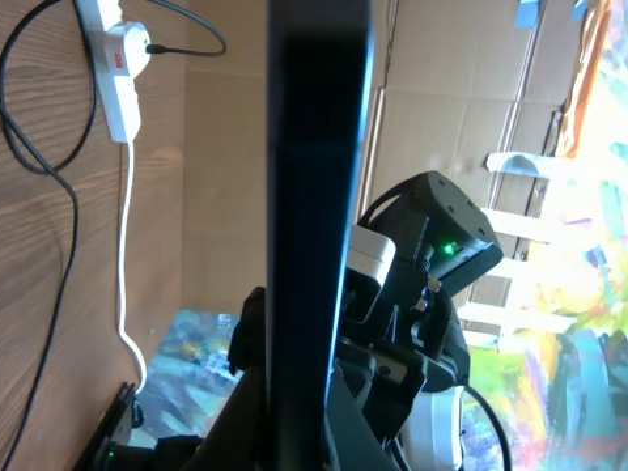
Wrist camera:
**Question:** When you look at this photo, can you tell me which of the two, the spot at pixel (155, 411) or the spot at pixel (495, 143), is positioned farther away from the camera that took it?
Options: the spot at pixel (495, 143) | the spot at pixel (155, 411)
**Answer:** the spot at pixel (155, 411)

**Question:** I want to know how far the spot at pixel (440, 200) is from the camera.
Options: 404mm | 267mm | 612mm | 176mm
**Answer:** 267mm

**Question:** Is the spot at pixel (51, 232) nearer the camera than the spot at pixel (508, 378), or is it the reverse?
Options: the spot at pixel (51, 232) | the spot at pixel (508, 378)
**Answer:** the spot at pixel (51, 232)

**Question:** Which one is more distant from the lens: the spot at pixel (624, 257) or the spot at pixel (42, 24)?
Options: the spot at pixel (624, 257) | the spot at pixel (42, 24)
**Answer:** the spot at pixel (624, 257)

